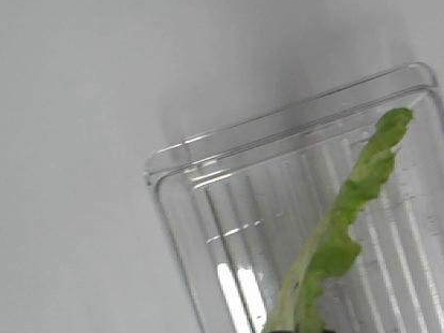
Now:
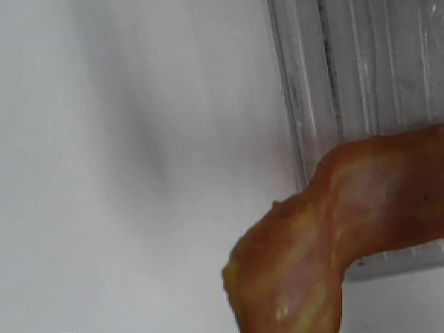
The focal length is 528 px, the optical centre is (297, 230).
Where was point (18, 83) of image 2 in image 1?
out of view
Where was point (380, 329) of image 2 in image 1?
out of view
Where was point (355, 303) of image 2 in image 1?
out of view
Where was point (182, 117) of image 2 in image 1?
out of view
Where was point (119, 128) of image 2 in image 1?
out of view
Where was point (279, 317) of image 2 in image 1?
out of view
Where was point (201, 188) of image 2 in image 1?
out of view
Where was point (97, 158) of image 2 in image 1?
out of view
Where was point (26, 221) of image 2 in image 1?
out of view
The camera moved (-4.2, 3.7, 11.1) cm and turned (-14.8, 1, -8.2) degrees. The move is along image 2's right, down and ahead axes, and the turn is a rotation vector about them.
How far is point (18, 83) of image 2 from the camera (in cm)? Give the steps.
Match in image 1: out of view, so can't triangulate
Depth by eye ≈ 18.4 cm
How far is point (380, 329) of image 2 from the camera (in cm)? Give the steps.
Match in image 1: out of view, so can't triangulate
Depth by eye ≈ 21.8 cm
